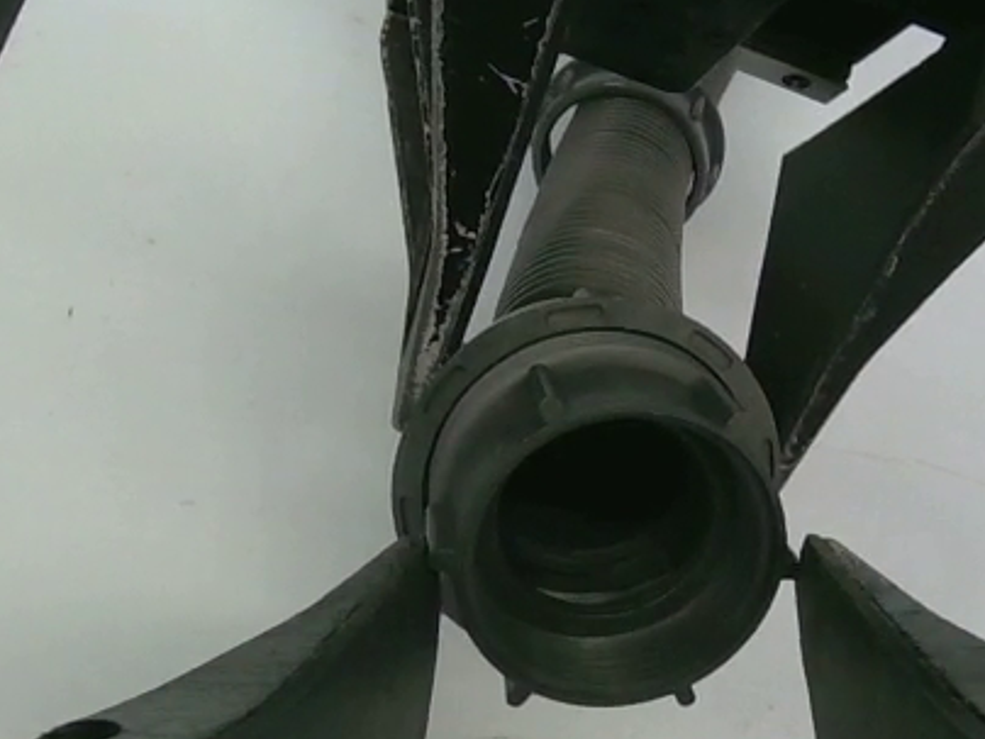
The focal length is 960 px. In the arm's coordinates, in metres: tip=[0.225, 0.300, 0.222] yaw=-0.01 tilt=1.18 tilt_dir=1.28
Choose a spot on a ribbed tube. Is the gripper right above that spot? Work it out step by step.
Ribbed tube: pixel (605, 225)
Spot straight below the gripper: (554, 566)
Error right in the image ≈ 0.026 m
Error up in the image ≈ 0.079 m
Image right, in the arm's axes = (cos(yaw), sin(yaw)) = (cos(-0.01), sin(-0.01)) = (1.000, -0.010)
Image up, in the arm's axes = (-sin(yaw), cos(yaw)) = (0.010, 1.000)
Move = error right × image right + error up × image up = 0.026 × (1.000, -0.010) + 0.079 × (0.010, 1.000) = (0.027, 0.079) m
Goal = tip + move = (0.225, 0.300) + (0.027, 0.079) = (0.252, 0.379) m
Distance to move = √(0.027² + 0.079²) = 0.083 m
Lined up (within 0.02 m)? 0.083 ≥ 0.02, so no
